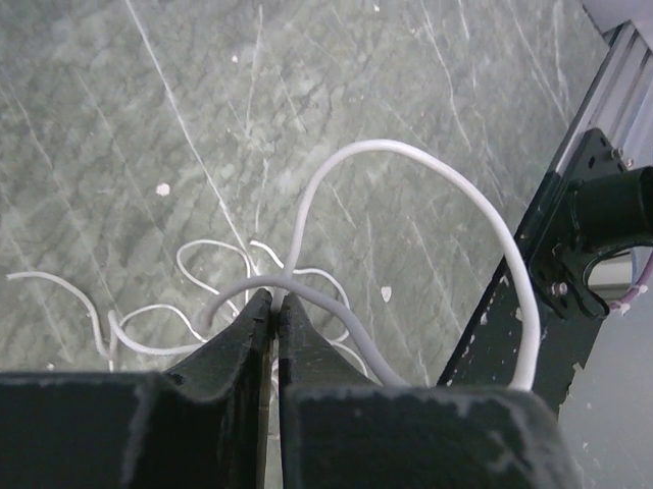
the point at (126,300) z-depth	8.7 in
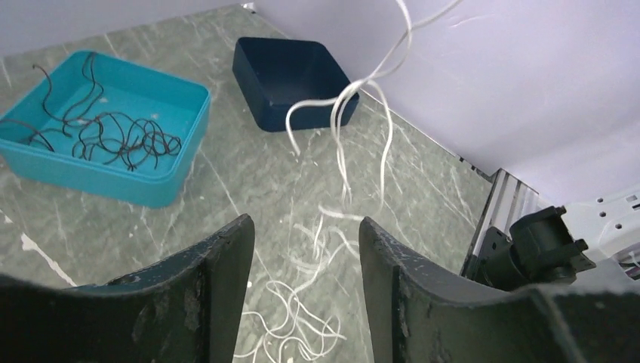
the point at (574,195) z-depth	25.6 in
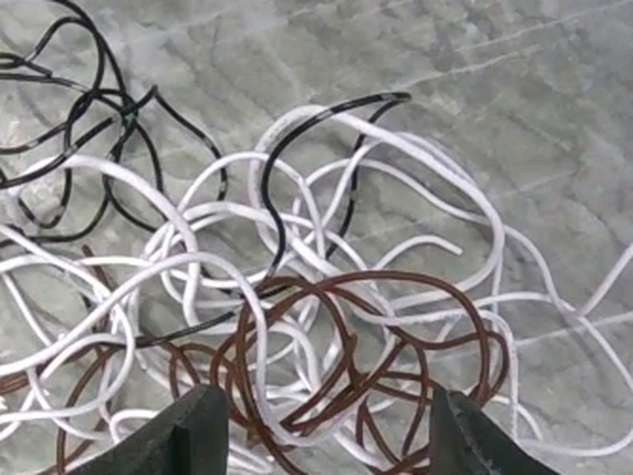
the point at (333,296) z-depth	8.7 in
